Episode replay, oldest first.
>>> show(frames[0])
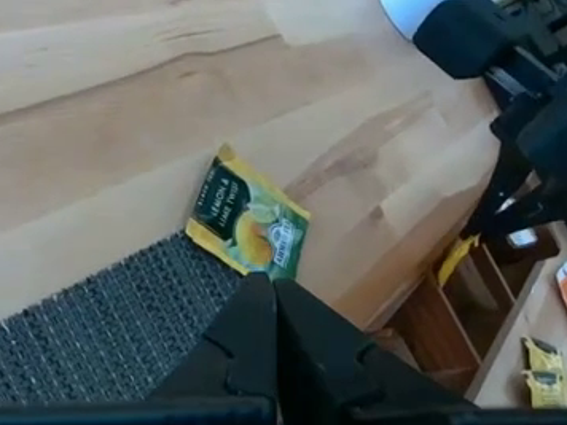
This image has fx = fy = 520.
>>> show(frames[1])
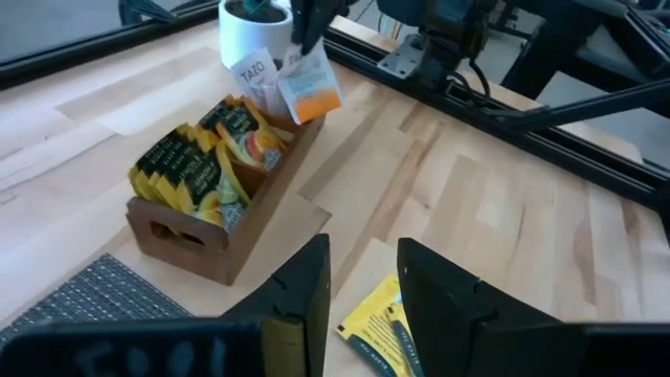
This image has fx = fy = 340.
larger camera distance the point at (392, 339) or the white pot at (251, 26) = white pot at (251, 26)
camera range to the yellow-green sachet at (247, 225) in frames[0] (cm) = 29
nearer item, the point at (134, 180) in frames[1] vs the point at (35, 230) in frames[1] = point at (134, 180) in frames[1]
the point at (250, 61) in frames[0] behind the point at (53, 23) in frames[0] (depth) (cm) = 10
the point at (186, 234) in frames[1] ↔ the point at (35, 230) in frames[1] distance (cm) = 13
